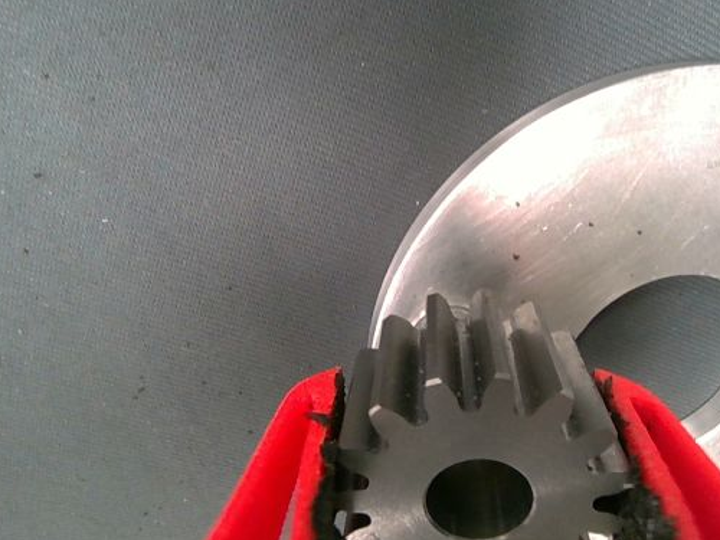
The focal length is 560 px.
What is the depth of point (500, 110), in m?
0.113
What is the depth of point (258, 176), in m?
0.112
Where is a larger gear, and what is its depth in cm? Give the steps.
Pixel: (480, 445)
Edge pixels: (340, 446), (617, 439)
Size in the image = sqrt((617 - 340)^2 + (446 - 439)^2) = 277 px
Real size ≈ 3.6 cm
Depth = focal length * real size / size in the image = 560 * 3.6 / 277 = 7.3 cm
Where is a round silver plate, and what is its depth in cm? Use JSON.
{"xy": [640, 179], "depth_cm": 11.5}
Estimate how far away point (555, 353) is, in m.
0.079
